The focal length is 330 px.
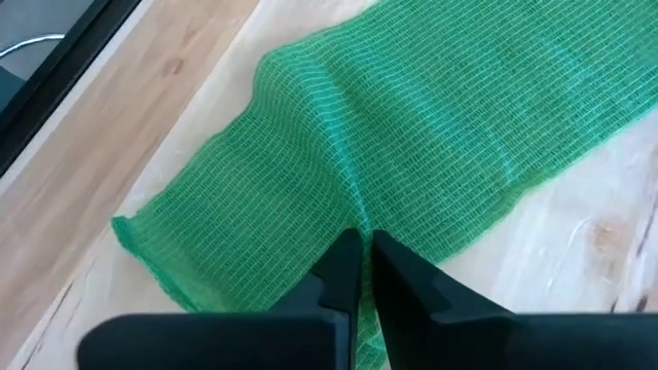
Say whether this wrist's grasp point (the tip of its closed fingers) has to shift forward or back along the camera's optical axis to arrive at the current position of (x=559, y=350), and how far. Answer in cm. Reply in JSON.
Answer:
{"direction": "back", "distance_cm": 7.3}

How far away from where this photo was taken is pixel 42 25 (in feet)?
0.495

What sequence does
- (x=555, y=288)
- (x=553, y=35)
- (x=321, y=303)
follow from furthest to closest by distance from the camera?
(x=553, y=35)
(x=555, y=288)
(x=321, y=303)

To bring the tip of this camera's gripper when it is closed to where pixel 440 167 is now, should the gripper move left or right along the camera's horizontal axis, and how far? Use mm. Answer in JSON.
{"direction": "right", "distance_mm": 27}

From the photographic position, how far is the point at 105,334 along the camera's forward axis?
0.117ft

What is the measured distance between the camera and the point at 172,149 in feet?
0.432

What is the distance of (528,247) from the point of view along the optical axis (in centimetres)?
11.2

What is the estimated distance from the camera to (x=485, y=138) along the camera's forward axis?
0.121 metres

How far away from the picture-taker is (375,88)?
127 mm

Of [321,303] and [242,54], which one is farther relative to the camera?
[242,54]

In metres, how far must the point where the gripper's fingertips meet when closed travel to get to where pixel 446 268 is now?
0.030

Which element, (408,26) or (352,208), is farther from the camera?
(408,26)

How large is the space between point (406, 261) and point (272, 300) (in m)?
0.054

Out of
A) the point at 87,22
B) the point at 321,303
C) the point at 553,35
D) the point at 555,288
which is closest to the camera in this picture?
the point at 321,303

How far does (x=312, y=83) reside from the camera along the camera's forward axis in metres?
0.128

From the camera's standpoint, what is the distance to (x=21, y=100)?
0.461 ft

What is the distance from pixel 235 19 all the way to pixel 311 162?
0.255ft

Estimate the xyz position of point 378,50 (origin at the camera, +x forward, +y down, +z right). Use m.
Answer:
(0.134, -0.054, 0.018)

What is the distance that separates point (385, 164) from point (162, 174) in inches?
3.37

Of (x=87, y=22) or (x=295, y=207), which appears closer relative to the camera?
(x=295, y=207)

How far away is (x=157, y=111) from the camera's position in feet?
0.448

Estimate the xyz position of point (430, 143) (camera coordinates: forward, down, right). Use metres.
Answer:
(0.120, -0.015, 0.034)

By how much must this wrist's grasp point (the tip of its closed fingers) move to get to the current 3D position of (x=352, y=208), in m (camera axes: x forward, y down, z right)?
(0.007, -0.011, -0.005)

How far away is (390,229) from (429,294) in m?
0.051

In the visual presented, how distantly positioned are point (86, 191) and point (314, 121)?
0.093m

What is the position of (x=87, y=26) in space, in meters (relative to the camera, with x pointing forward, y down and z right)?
(0.150, -0.072, -0.112)

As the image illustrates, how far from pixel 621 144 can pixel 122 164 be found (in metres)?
0.188
